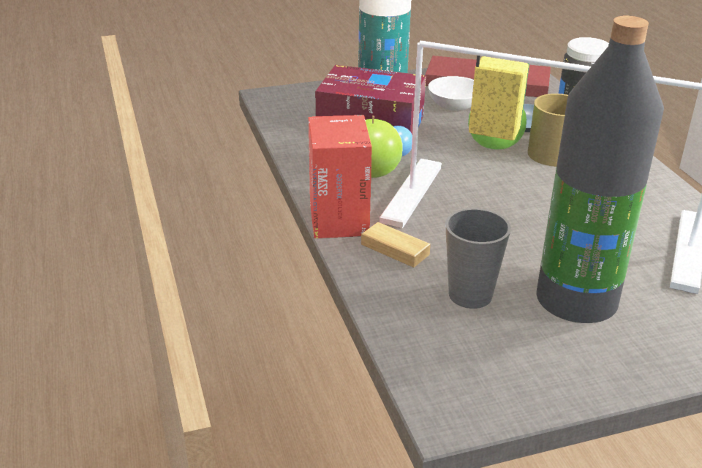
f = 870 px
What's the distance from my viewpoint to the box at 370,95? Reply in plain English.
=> Roughly 1213 mm from the viewpoint.
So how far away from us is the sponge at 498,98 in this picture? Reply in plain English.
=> Somewhere near 1003 mm.
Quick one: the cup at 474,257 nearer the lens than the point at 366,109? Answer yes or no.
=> yes
